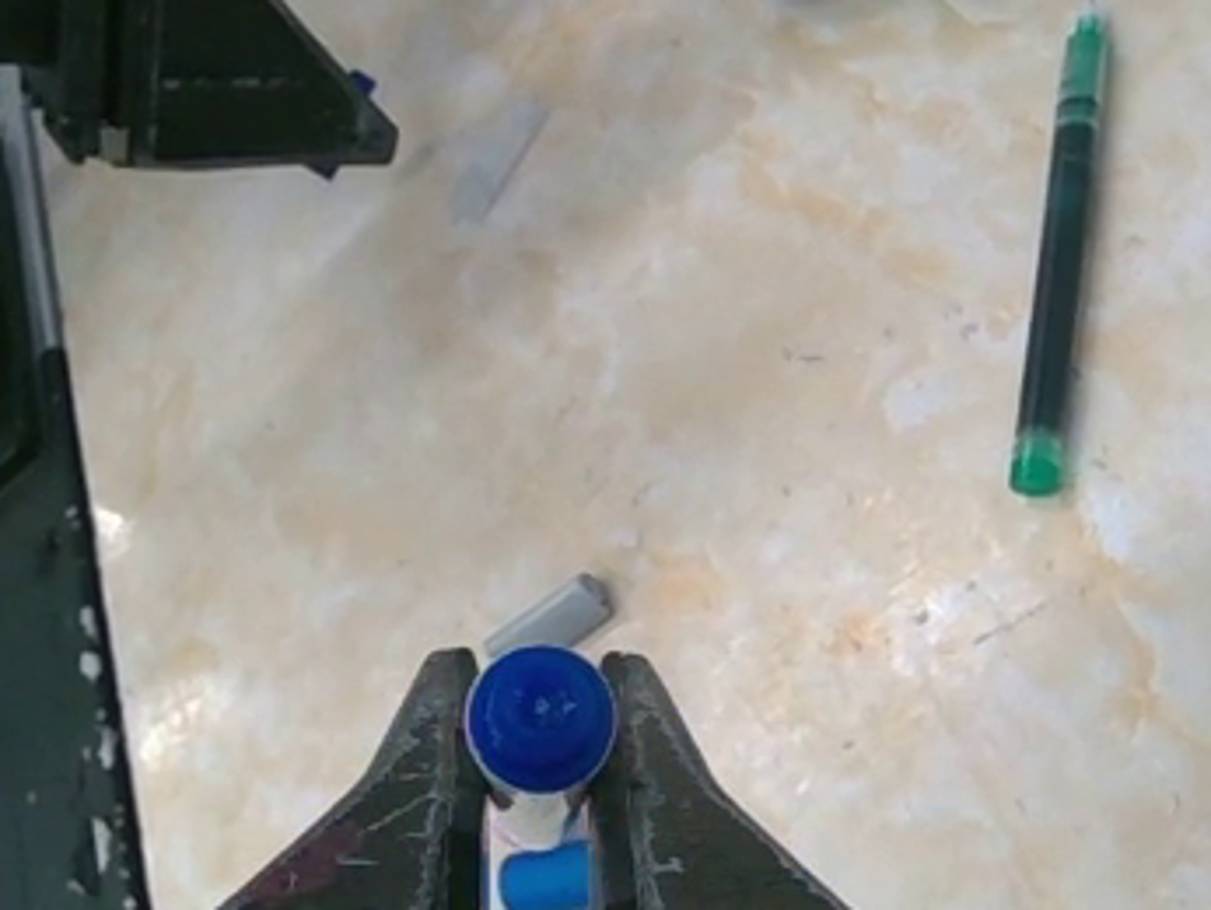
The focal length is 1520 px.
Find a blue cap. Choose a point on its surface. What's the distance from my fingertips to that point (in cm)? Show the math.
Where the fingertips would meet: pixel (555, 689), depth ≈ 14.9 cm
Blue cap: pixel (537, 722), depth ≈ 12.4 cm
Forward = object depth - fingertip depth = 12.4 - 14.9 = -2.5 cm
Right of the fingertips ≈ -0.1 cm
Down from the fingertips ≈ -0.1 cm
Total distance = √(forward² + right² + down²) = √((-2.5)² + (-0.1)² + (-0.1)²) = 2.5 cm
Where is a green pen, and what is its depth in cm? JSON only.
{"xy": [1072, 155], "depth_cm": 33.1}
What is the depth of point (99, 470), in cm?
51.0
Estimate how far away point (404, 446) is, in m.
0.428
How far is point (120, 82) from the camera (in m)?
0.390
